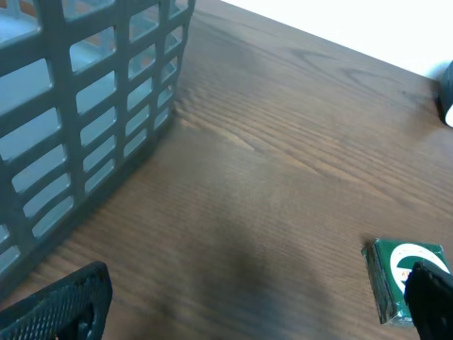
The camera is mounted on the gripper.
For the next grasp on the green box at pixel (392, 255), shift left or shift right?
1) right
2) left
1
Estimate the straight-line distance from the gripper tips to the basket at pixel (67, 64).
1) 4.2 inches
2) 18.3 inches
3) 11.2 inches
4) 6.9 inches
1
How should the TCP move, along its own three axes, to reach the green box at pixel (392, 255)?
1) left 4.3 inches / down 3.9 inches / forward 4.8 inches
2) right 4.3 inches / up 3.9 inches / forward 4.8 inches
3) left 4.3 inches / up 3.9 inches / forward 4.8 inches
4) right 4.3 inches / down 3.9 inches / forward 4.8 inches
4
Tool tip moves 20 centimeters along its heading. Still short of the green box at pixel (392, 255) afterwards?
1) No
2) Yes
1
